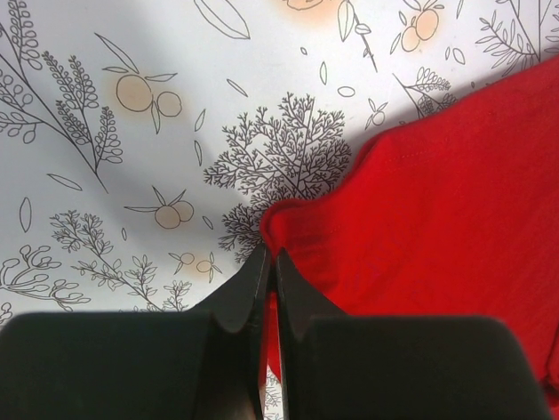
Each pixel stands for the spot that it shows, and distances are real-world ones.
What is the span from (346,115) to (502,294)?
7.85 inches

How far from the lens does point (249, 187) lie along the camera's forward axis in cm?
14.0

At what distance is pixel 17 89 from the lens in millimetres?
98

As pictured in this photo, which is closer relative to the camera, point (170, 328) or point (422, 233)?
point (170, 328)

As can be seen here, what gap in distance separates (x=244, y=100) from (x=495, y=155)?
0.419 feet

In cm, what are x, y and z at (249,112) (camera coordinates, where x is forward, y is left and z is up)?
(12.4, 1.1, 3.5)

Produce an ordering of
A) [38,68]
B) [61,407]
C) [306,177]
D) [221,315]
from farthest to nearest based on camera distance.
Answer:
[306,177] > [38,68] > [221,315] > [61,407]

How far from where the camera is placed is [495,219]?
0.650ft

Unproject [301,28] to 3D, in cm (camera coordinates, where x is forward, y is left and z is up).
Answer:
(11.5, -0.7, 6.0)

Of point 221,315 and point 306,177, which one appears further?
point 306,177

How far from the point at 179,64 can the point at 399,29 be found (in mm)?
79

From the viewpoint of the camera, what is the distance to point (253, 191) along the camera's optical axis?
141 millimetres

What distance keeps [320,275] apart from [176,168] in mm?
89

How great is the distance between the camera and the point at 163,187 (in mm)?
128

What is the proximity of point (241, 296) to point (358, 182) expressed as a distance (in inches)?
3.22

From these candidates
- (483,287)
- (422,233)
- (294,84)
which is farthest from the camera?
(483,287)

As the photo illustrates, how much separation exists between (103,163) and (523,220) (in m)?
0.225

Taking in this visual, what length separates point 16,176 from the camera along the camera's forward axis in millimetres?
110

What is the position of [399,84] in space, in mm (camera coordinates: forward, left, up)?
(137, -47, 49)

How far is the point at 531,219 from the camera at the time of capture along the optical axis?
210 mm

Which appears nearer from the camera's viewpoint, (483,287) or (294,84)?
(294,84)

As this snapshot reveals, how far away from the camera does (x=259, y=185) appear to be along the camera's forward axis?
0.462 ft

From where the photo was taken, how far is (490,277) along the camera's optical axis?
229 millimetres
